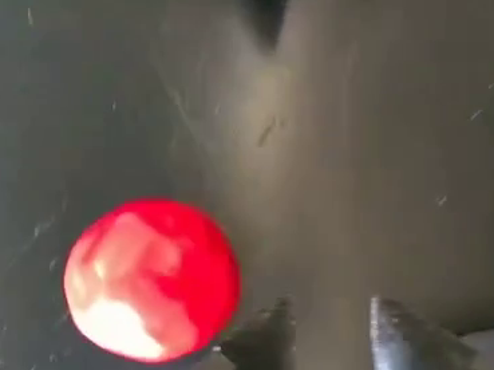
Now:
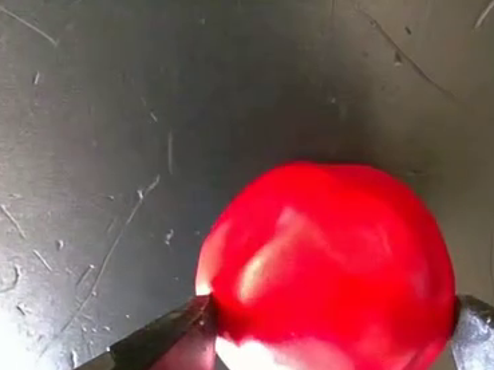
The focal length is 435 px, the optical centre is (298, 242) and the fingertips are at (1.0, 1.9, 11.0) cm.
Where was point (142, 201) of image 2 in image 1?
[36, 237]
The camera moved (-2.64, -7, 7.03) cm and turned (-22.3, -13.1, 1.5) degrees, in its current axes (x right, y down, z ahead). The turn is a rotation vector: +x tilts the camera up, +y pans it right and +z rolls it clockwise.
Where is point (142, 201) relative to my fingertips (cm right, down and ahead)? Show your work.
In image 1: (36, 237)
Lens distortion: small
With the camera's turn undone = (36, 237) rotated by (22.3, 13.1, -1.5) degrees = (141, 73)
Disparity in y = 73 - 201 = -128 px
Pixels from centre = 73 - 242 = -169 px
Depth = (focal length * move down - pixels from centre * move ahead) / disparity = (435 * (-7) - (-169) * 7.03) / (-128) = (-3045 - (-1188.07)) / (-128) = -1856.93 / (-128) = 14.5 cm
Right of the camera = (x - centre x) * depth / focal length = (142 - 298) * 14.5 / 435 = -5.2 cm
Down from the camera = (y - centre y) * depth / focal length = (201 - 242) * 14.5 / 435 = -1.4 cm
Offset = (right, down, depth) - fingertips = (-5.2, -1.4, 14.5) - (1.0, 1.9, 11.0) = (-6.2, -3.3, 3.5) cm
Between the fingers? no
